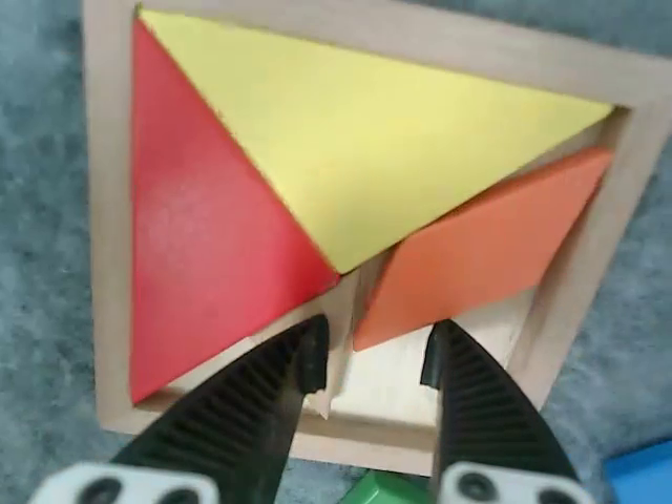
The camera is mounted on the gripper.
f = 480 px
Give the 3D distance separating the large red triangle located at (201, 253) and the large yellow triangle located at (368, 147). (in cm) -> The actual distance between the large red triangle located at (201, 253) and the large yellow triangle located at (368, 147) is close to 5.9cm.
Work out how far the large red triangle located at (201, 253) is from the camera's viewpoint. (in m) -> The distance between the lens and the large red triangle located at (201, 253) is 0.143m.
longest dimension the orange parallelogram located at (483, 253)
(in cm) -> Along its longest axis, the orange parallelogram located at (483, 253) measures 7.7cm.
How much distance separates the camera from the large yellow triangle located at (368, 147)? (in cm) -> The camera is separated from the large yellow triangle located at (368, 147) by 12.4cm.
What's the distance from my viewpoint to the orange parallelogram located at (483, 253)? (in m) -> The estimated depth of the orange parallelogram located at (483, 253) from the camera is 0.132m.
